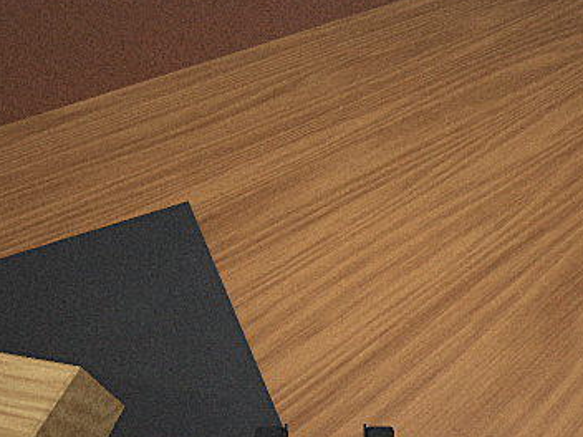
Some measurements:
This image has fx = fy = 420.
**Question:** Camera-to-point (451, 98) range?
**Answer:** approximately 33.1cm

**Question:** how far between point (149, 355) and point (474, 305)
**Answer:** approximately 15.1cm

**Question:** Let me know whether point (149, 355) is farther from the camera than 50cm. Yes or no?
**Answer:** no

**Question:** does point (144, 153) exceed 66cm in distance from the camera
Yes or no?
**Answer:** no

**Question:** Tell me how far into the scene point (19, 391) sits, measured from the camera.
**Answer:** approximately 14.6cm

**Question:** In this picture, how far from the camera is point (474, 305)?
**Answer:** approximately 18.8cm

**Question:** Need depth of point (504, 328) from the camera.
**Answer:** approximately 17.6cm

